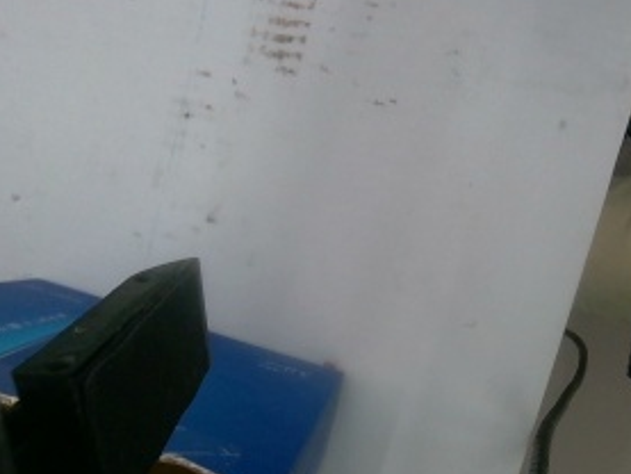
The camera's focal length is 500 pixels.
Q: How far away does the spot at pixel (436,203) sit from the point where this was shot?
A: about 32.9 centimeters
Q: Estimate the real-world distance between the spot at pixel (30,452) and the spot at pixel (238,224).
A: about 29.7 centimeters
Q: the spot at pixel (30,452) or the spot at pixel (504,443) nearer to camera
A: the spot at pixel (30,452)
